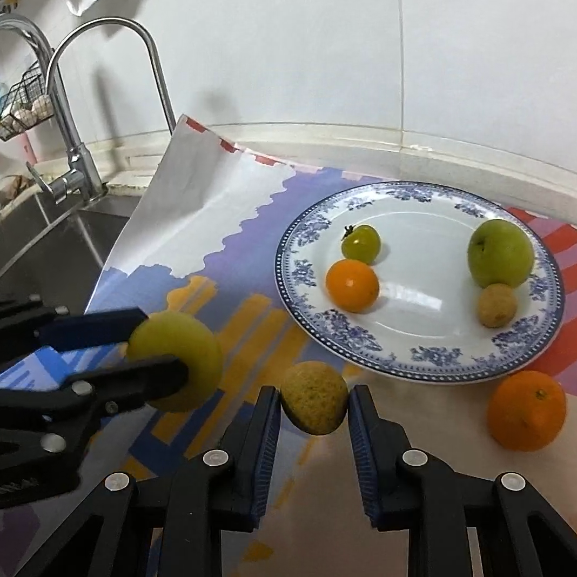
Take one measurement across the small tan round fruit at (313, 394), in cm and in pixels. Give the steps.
Physical span ≈ 2.7 cm
Endpoints: (309, 433), (317, 361)
Span in pixels = sqrt((317 - 309)^2 + (433 - 361)^2) = 72 px
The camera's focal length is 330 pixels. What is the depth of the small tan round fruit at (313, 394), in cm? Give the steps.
Depth = focal length * physical span / span in pixels = 330 * 2.7 / 72 = 12.4 cm
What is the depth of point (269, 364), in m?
0.188
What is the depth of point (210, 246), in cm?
28.0
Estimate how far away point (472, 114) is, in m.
0.243
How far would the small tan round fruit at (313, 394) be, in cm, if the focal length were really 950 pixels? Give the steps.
Depth = focal length * physical span / span in pixels = 950 * 2.7 / 72 = 35.6 cm
